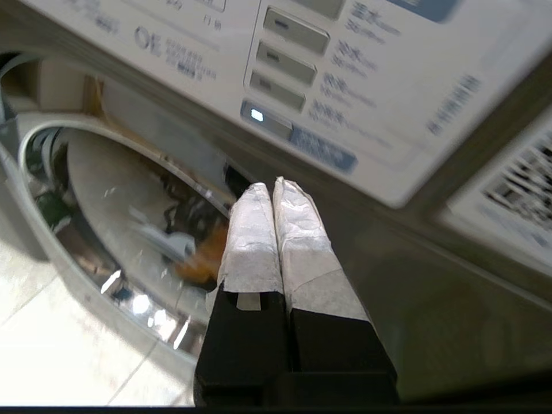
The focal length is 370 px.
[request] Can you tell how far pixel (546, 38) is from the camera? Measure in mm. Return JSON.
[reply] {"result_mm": 122}
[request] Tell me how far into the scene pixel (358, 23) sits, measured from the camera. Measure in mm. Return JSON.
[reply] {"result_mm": 139}
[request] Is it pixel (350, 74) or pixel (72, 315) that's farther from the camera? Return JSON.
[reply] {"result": "pixel (72, 315)"}
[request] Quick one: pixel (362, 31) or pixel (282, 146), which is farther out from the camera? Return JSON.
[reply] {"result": "pixel (282, 146)"}
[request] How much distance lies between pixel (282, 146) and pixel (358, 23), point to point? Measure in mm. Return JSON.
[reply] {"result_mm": 77}
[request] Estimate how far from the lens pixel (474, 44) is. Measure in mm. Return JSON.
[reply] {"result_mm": 130}
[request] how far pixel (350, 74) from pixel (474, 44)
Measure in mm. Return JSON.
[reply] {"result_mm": 44}
